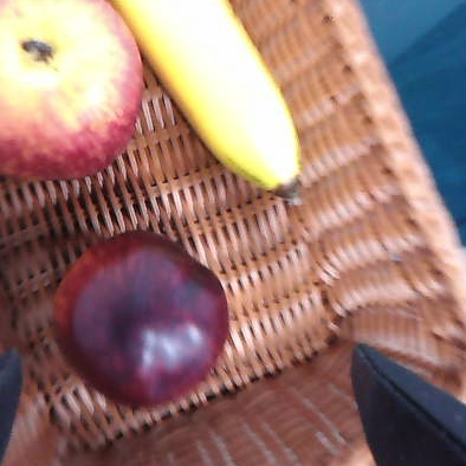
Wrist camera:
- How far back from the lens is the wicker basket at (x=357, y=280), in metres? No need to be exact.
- 0.23 m
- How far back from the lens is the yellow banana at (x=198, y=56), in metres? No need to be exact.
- 0.21 m
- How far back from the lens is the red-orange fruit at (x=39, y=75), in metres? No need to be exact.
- 0.17 m
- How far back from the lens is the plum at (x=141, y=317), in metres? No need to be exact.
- 0.17 m
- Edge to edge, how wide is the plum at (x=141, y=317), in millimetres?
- 59 mm
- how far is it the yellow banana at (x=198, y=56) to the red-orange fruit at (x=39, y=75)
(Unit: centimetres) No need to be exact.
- 7 cm
